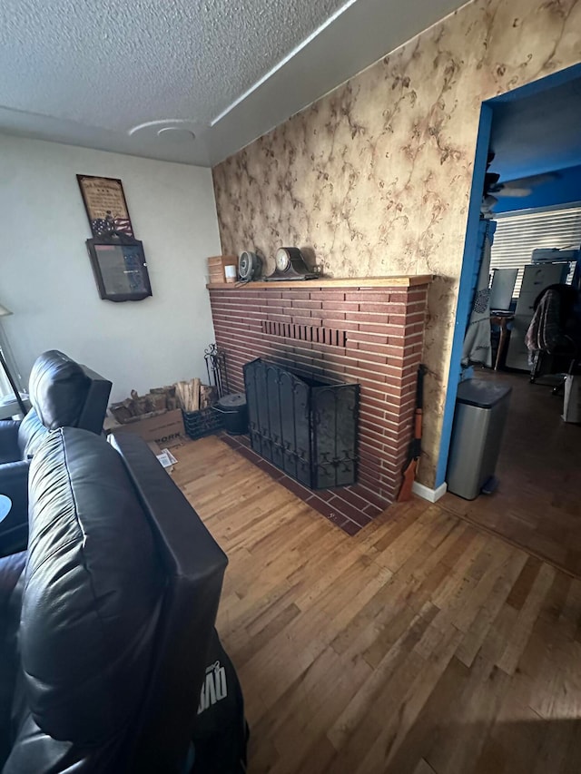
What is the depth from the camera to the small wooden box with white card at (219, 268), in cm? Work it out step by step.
Opposite edges: (207, 269), (237, 269)
Physical span across the line of sight ≈ 29.7 cm
Apparent span = 237 − 207 = 30 px
Focal length ≈ 310 px
Depth = focal length × physical span / apparent span = 310 × 29.7 / 30 = 306.9 cm
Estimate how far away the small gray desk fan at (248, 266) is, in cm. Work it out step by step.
Opposite edges: (249, 251), (249, 281)
Physical span across the line of sight ≈ 27.6 cm
Apparent span = 281 − 251 = 30 px
Depth = focal length × physical span / apparent span = 310 × 27.6 / 30 = 285.2 cm
